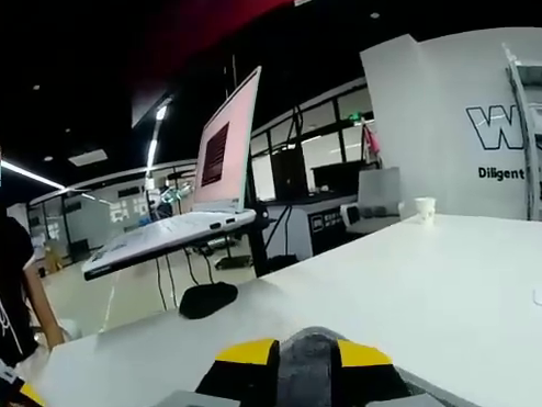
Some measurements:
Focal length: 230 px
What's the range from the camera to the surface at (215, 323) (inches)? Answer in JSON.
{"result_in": 11.0}

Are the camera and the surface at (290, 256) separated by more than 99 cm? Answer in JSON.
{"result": true}

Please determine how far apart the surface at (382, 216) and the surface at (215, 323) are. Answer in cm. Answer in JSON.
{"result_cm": 212.2}

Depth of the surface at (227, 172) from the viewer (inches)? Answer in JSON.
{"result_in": 15.6}

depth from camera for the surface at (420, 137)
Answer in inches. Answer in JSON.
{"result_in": 79.2}

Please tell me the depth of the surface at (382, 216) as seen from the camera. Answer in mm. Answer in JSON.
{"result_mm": 2060}

